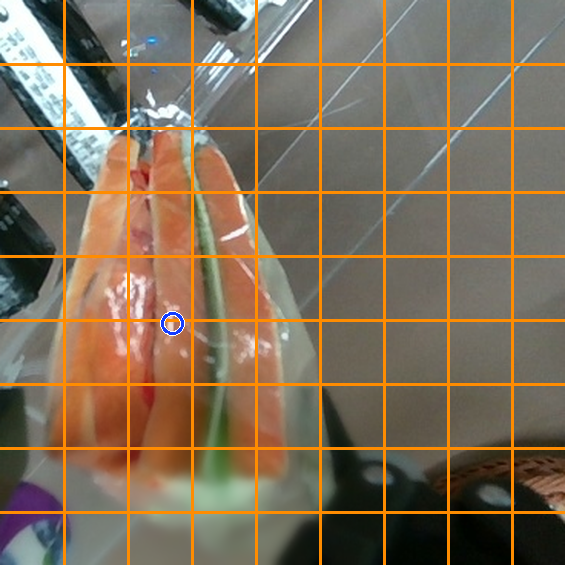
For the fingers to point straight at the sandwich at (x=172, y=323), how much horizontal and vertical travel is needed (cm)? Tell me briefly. Roughly 0.3 cm to the right and 3.0 cm up.
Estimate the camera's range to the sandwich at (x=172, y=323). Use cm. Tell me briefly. About 12.9 cm from the camera.
